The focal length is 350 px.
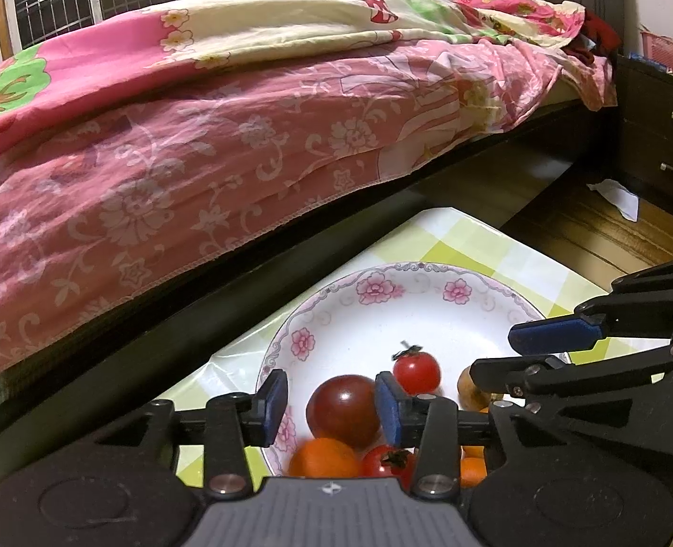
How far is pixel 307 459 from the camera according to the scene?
0.455ft

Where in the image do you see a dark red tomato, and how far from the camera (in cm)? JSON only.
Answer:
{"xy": [343, 411], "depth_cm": 16.1}

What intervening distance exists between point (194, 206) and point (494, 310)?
0.20 meters

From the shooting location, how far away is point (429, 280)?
24.0 cm

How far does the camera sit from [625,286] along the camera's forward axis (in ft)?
0.43

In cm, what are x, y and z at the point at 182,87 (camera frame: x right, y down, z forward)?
(-10.4, -12.9, 20.1)

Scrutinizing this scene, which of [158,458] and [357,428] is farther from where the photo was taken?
[357,428]

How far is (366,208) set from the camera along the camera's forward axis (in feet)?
0.94

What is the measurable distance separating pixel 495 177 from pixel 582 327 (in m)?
0.34

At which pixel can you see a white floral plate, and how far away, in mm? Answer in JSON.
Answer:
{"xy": [428, 299], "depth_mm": 240}

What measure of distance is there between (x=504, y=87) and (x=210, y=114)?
34.5cm

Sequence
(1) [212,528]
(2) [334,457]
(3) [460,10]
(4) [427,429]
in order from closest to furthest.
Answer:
(1) [212,528] < (4) [427,429] < (2) [334,457] < (3) [460,10]

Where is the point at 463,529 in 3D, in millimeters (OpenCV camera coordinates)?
(20, 39, 42)

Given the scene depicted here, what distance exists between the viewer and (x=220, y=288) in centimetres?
22.6

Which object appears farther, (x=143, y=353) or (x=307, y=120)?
(x=307, y=120)

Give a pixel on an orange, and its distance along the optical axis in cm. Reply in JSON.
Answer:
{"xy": [324, 458], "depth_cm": 13.9}

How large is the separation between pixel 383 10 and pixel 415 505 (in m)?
0.44

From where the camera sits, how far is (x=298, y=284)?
0.890ft

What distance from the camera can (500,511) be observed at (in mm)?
43

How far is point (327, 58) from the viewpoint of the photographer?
0.835ft

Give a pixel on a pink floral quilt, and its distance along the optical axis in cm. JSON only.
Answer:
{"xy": [185, 157], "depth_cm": 19.1}
